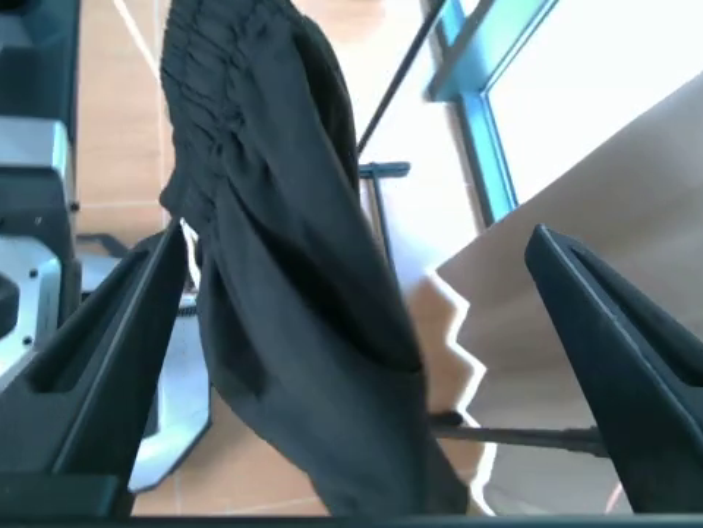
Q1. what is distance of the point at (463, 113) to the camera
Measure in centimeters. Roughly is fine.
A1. 159cm

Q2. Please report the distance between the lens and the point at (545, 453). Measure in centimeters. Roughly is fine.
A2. 106cm

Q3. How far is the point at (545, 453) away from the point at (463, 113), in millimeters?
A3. 1057mm

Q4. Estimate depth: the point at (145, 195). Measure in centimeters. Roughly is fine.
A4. 129cm

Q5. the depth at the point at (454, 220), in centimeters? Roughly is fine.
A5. 149cm

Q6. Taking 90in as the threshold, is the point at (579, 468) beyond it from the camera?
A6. no

